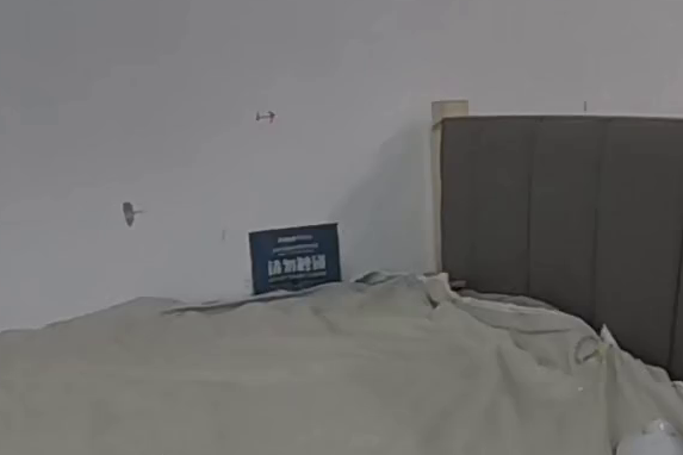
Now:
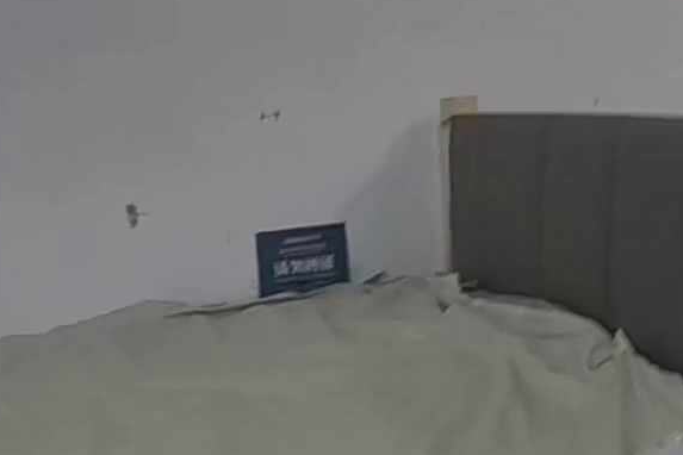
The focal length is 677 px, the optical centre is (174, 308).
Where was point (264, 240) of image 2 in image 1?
[257, 239]
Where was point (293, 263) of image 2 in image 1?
[286, 262]
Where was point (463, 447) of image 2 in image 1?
[452, 434]
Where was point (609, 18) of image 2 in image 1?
[598, 26]
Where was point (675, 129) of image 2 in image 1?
[659, 130]
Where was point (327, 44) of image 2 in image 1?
[321, 48]
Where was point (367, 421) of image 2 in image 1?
[359, 410]
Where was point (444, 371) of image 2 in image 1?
[433, 363]
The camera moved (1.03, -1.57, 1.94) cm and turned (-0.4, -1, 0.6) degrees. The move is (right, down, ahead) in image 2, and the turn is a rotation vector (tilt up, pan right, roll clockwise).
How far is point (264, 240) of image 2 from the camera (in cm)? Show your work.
In image 1: (257, 239)
Lens distortion: small
Corrected for the turn = (257, 239) rotated by (0.4, 1, -0.6) degrees = (268, 233)
Shift in y = 233 - 240 = -7 px, too small to triangulate
Depth by eye ~ 125.7 cm
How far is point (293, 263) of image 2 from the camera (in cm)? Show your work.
In image 1: (286, 262)
Lens distortion: small
Corrected for the turn = (286, 262) rotated by (0.4, 1, -0.6) degrees = (298, 256)
Shift in y = 256 - 263 = -7 px, too small to triangulate
Depth by eye ~ 127.2 cm
